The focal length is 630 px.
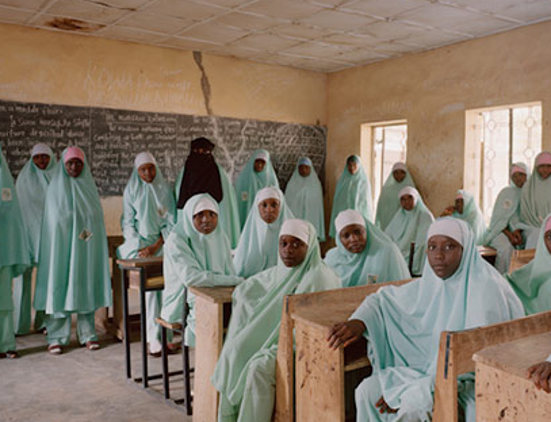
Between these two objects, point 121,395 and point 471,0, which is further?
point 471,0

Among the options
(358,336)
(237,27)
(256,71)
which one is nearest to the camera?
(358,336)

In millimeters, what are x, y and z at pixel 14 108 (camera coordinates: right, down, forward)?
(-2676, -1043, 6716)

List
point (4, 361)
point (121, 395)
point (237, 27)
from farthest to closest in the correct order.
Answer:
point (237, 27)
point (4, 361)
point (121, 395)

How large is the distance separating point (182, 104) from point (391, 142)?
3.04 meters

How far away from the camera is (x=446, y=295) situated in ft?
8.63

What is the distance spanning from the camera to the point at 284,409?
9.77 feet

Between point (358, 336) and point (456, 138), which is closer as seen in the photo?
point (358, 336)

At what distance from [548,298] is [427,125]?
4.46m

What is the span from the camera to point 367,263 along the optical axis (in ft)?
12.8

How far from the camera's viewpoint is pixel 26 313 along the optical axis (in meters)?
6.18

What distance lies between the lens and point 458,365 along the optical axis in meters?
2.17

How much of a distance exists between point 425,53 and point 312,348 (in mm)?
5591

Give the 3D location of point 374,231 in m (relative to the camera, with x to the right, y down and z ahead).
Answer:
(0.63, 0.13, 3.97)

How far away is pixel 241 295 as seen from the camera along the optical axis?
3394 mm

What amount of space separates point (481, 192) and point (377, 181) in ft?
6.12

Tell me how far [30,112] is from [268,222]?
3.67 m

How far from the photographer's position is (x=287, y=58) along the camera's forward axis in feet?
26.8

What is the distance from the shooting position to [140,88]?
7.47 metres

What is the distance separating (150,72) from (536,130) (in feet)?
16.4

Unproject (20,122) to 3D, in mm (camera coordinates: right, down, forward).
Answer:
(-2627, -912, 6757)

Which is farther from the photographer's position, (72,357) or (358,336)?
(72,357)

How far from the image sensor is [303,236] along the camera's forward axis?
3403mm
